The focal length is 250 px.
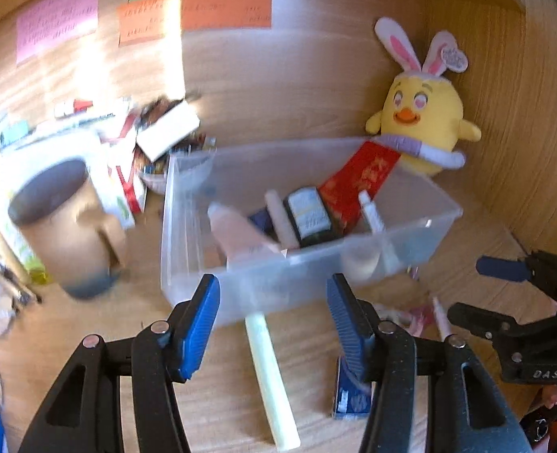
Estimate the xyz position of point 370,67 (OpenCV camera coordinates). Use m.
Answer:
(0.161, -0.274, 0.343)

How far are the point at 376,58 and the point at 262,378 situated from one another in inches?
18.60

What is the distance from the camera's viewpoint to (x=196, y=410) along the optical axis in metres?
0.131

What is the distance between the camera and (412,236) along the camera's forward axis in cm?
18.0

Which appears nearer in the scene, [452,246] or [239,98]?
[452,246]

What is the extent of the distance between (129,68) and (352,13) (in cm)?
34.3

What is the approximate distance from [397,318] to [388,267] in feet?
0.165

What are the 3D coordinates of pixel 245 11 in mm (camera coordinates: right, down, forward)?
(-43, -286, 234)

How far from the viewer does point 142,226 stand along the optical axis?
266 millimetres

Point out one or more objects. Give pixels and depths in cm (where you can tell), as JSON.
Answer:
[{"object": "pale stick", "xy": [270, 376], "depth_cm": 14.7}, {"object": "clear plastic bin", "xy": [234, 279]}, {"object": "brown mug", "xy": [70, 239], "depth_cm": 14.0}, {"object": "yellow plush chick", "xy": [423, 118], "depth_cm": 29.2}, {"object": "wooden desk", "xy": [234, 432]}]

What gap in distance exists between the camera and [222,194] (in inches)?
11.12

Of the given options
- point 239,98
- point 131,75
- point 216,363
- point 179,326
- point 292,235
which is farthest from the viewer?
point 239,98

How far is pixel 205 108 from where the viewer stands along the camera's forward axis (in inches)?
12.28

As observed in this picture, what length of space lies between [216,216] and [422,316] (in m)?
0.221

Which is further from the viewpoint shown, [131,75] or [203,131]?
[203,131]

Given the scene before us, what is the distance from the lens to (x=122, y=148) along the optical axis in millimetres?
213

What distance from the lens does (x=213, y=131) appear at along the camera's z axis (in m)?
0.339

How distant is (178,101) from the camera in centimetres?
24.4
